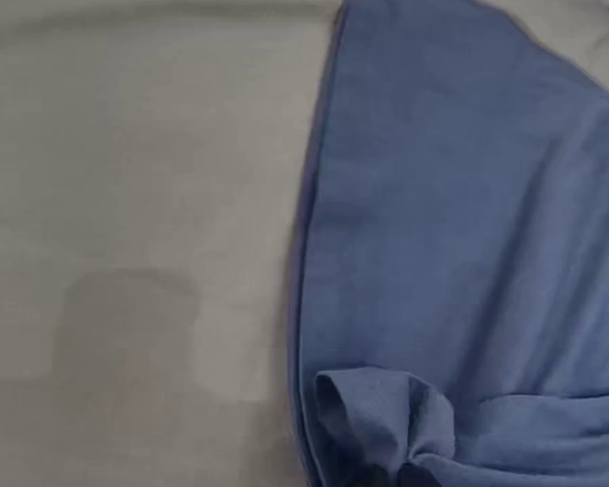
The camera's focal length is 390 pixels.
Nearer to camera: the point at (412, 237), or the point at (462, 40)?
Depth-wise, of the point at (412, 237) and the point at (462, 40), the nearer is the point at (412, 237).
i need the depth for the point at (129, 180)
Report lengths in m.
The range from the camera to the point at (129, 180) is 0.145 meters.
The point at (291, 33) is how far from the camera (m)?
In this image, the depth of the point at (291, 33) is roughly 0.211 meters.
What's the z-distance of the point at (130, 472) from the camera (m)?
In this image, the depth of the point at (130, 472) is roughly 0.103 meters.
What's the camera depth reading for the point at (148, 382) (m)?
Measured from the camera, the point at (148, 382) is 0.117 meters away.
Please give distance of the point at (130, 472) from the point at (124, 439). Report lengths in m.
The vector from the point at (130, 472) to the point at (124, 439) has a length of 0.011 meters.
What's the distance from my viewpoint to the point at (124, 439) (m)?
The point at (124, 439) appears at a camera distance of 0.107 meters.
